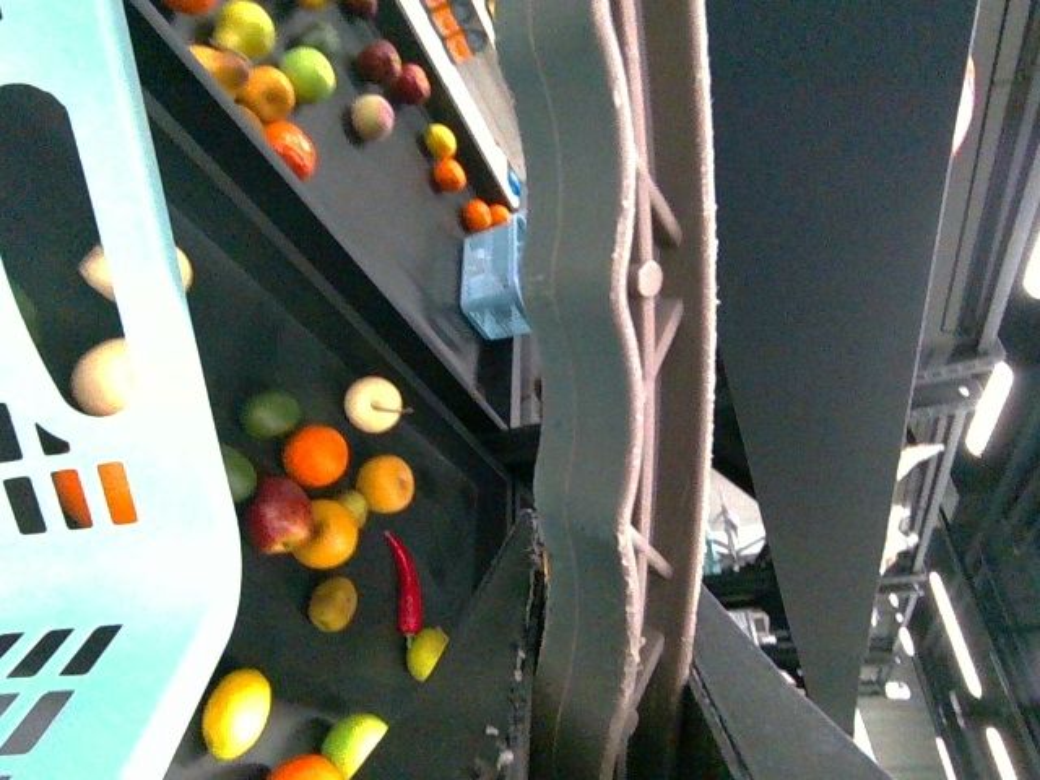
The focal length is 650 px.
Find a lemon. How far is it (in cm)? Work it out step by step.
Location: (236, 710)
Edge pixels: (209, 700), (263, 727)
Apparent size = √((263 − 209)² + (727 − 700)²) = 60 px
True size ≈ 5.9 cm
Distance = focal length × true size / apparent size = 650 × 5.9 / 60 = 63.9 cm
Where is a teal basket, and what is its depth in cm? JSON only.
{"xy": [117, 613], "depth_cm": 22.9}
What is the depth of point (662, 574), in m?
0.07
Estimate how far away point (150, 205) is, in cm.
20.6
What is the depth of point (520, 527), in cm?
8.9
